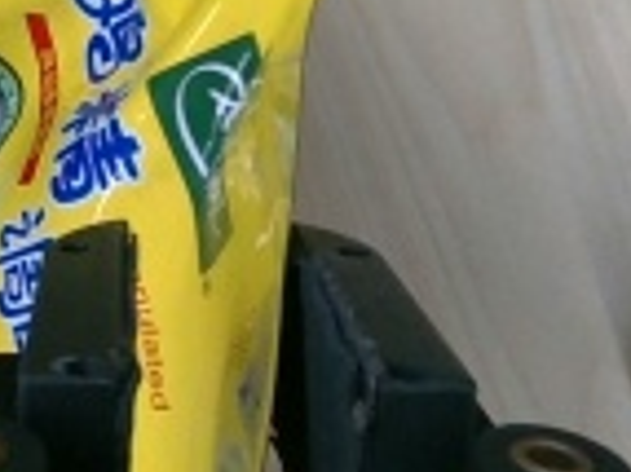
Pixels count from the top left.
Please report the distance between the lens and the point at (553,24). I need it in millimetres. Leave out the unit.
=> 275
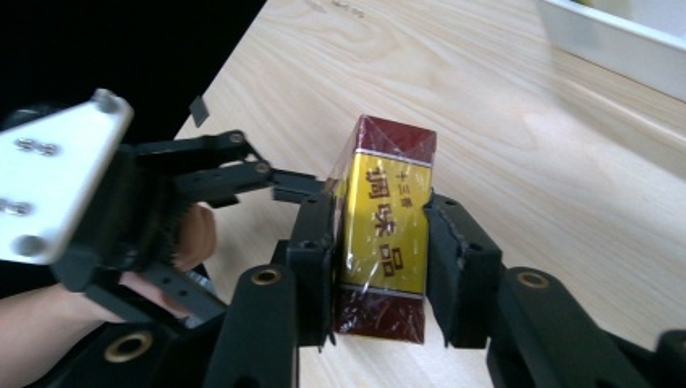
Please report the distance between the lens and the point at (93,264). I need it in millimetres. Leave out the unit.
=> 159
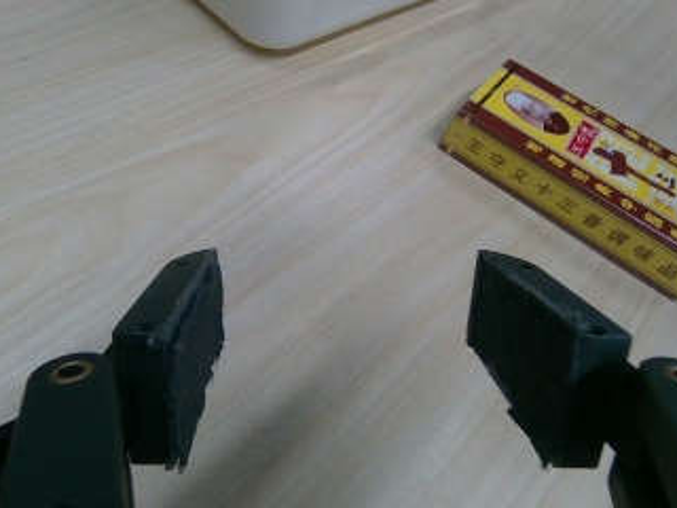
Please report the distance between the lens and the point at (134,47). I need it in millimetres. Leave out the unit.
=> 213
